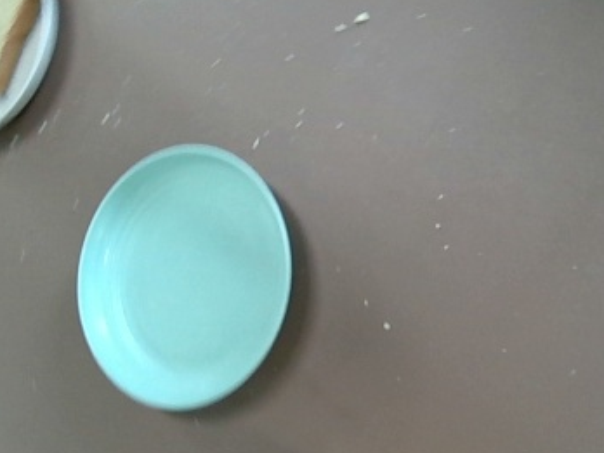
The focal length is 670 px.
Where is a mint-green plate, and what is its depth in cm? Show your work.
Location: (184, 264)
Edges: (183, 146), (183, 408)
Size in pixels = 408 - 146 = 262 px
Real size ≈ 20.0 cm
Depth = focal length * real size / size in pixels = 670 * 20.0 / 262 = 51.1 cm
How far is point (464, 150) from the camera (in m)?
0.46
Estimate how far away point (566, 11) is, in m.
0.44
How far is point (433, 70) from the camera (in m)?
0.47
